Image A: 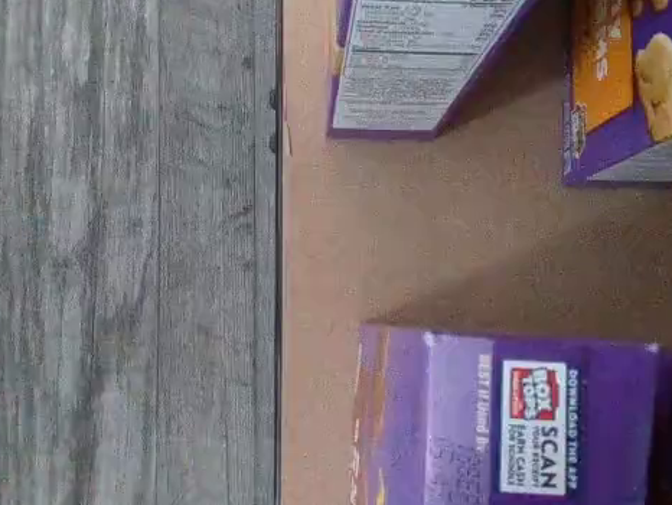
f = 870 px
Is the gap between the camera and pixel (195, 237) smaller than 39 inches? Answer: Yes.
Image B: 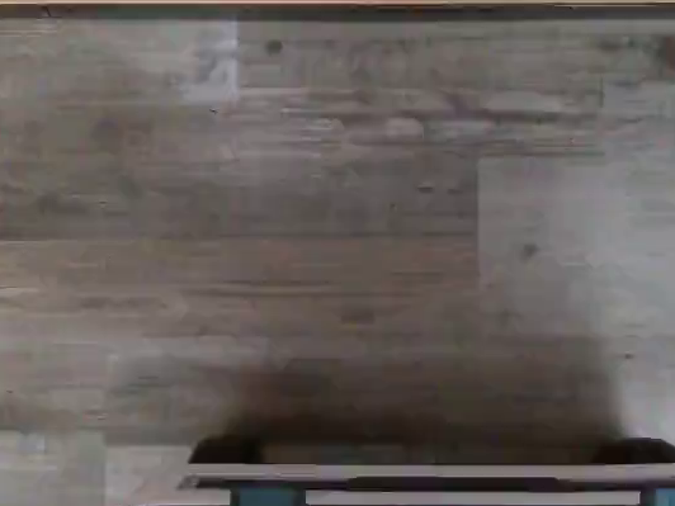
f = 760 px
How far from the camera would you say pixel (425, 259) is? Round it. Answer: 31 inches, roughly.
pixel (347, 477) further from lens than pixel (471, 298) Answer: No.
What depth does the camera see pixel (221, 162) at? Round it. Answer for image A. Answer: 17 inches from the camera.
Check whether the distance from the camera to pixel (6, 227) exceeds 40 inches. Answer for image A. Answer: No.
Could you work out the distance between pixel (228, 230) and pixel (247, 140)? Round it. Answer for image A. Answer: Approximately 2 inches.
